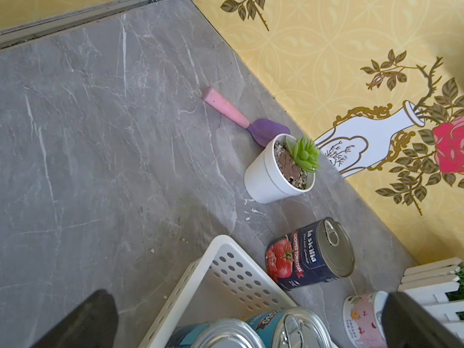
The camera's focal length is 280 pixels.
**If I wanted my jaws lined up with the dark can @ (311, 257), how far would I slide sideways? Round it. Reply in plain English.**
With respect to the gripper tips, the lateral displacement of the dark can @ (311, 257) is 9 centimetres to the right.

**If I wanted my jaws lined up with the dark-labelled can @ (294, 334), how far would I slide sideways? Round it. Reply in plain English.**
With respect to the gripper tips, the lateral displacement of the dark-labelled can @ (294, 334) is 5 centimetres to the right.

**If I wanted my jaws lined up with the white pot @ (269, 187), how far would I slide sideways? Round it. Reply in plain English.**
With respect to the gripper tips, the lateral displacement of the white pot @ (269, 187) is 4 centimetres to the right.

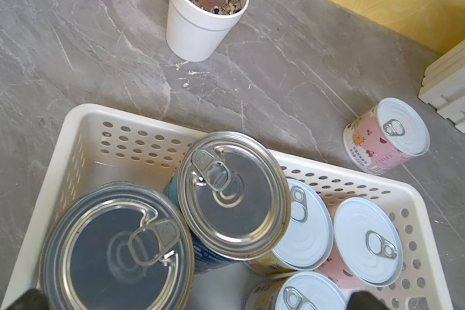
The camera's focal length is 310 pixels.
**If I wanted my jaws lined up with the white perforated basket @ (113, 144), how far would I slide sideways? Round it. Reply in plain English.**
With respect to the gripper tips, the lateral displacement of the white perforated basket is 7 centimetres to the left.

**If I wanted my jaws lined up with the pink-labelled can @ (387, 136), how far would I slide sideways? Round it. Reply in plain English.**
With respect to the gripper tips, the lateral displacement of the pink-labelled can @ (387, 136) is 23 centimetres to the right.

